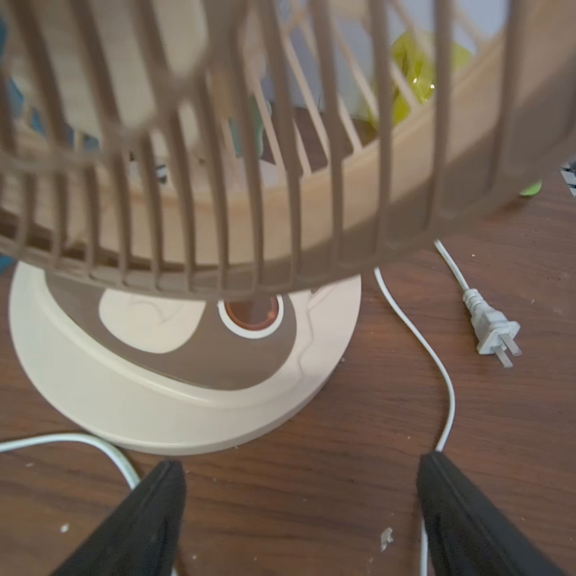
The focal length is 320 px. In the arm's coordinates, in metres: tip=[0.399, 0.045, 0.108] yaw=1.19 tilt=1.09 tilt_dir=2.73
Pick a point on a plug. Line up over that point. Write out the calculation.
Plug: at (494, 329)
Where the gripper would land: (274, 502)
Gap right in the picture ≈ 0.139 m
Gap up in the picture ≈ 0.091 m
Picture right, in the arm's axes = (cos(yaw), sin(yaw)) = (cos(1.19), sin(1.19)) = (0.372, 0.928)
Picture up, in the arm's axes = (-sin(yaw), cos(yaw)) = (-0.928, 0.372)
Move = gap right × picture right + gap up × picture up = 0.139 × (0.372, 0.928) + 0.091 × (-0.928, 0.372) = (-0.033, 0.163) m
Target = tip + move = (0.399, 0.045) + (-0.033, 0.163) = (0.366, 0.208) m
Length of the move = √((-0.033)² + 0.163²) = 0.166 m
Lined up to begin with (within 0.02 m)? 0.166 ≥ 0.02, so no
